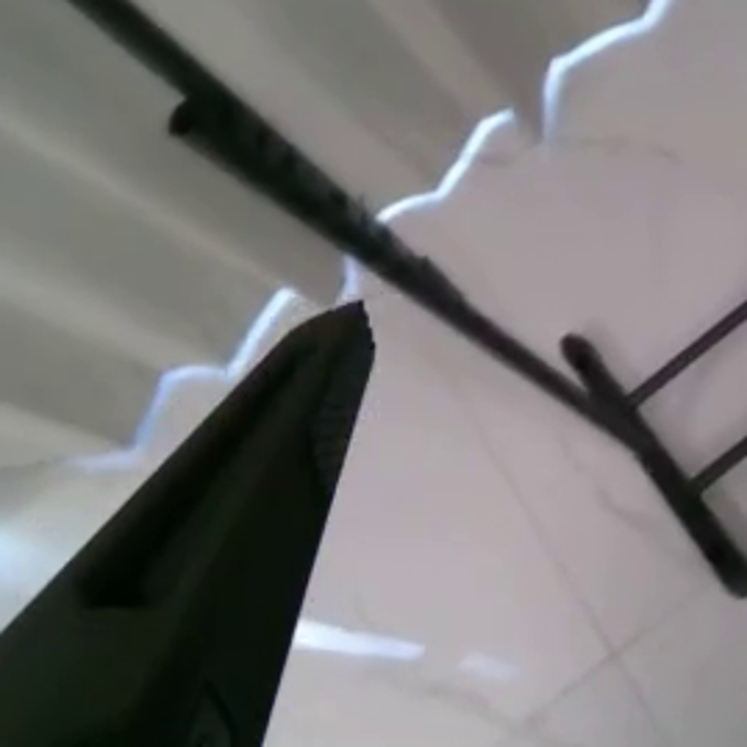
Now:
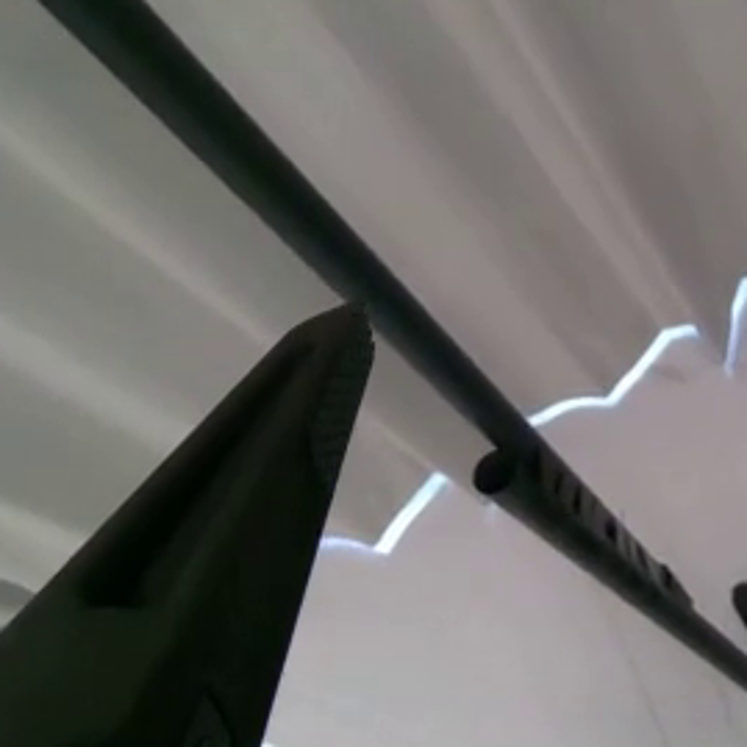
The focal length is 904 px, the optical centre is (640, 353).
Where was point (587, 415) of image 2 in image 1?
[420, 211]
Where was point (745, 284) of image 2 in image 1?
[555, 64]
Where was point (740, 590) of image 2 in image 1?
[568, 340]
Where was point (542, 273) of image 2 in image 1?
[341, 61]
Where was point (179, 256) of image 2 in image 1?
out of view
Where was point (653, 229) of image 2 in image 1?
[446, 5]
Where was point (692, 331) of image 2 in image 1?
[509, 116]
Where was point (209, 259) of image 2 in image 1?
out of view
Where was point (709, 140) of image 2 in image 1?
out of view
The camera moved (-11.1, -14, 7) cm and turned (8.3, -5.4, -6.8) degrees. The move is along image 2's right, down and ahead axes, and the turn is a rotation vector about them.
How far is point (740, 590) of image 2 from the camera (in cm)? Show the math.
In image 1: (568, 340)
Lens distortion: small
With the camera's turn undone = (568, 340) rotated by (-8.3, 5.4, 6.8) degrees = (647, 468)
Shift in y = 468 - 590 = -122 px
Pixels from centre = 468 - 353 = 115 px
Depth = (focal length · move down - pixels from centre · move ahead) / shift = (904 · (-14) - 115 · 7) / (-122) = (-12656 - 805) / (-122) = -13461 / (-122) = 110.3 cm
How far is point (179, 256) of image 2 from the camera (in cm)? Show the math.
In image 1: out of view, so can't triangulate
Depth ≈ 95.1 cm
